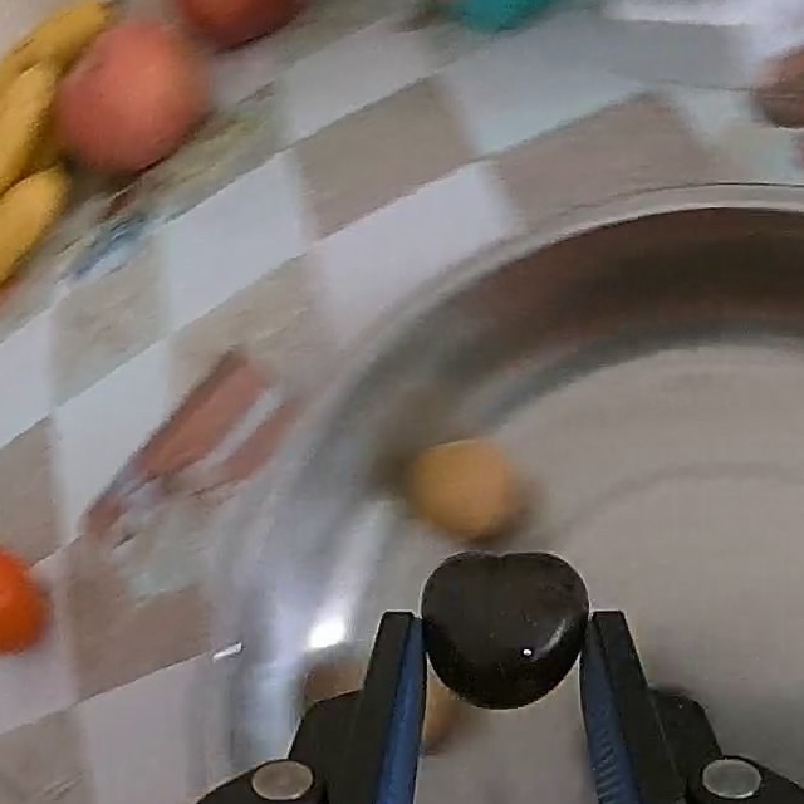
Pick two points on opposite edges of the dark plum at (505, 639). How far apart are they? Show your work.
Actual size ~ 2.5 cm
Endpoints: (503, 555), (507, 710)
Size in the image = sqrt((507 - 503)**2 + (710 - 555)**2) = 155 px
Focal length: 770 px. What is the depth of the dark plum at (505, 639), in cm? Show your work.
Distance from the camera = focal length * actual size / size in the image = 770 * 2.5 / 155 = 12.4 cm
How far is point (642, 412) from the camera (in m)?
0.195
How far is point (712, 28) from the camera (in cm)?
20.9
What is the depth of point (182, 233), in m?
0.294
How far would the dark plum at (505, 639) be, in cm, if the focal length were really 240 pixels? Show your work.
Distance from the camera = focal length * actual size / size in the image = 240 * 2.5 / 155 = 3.9 cm
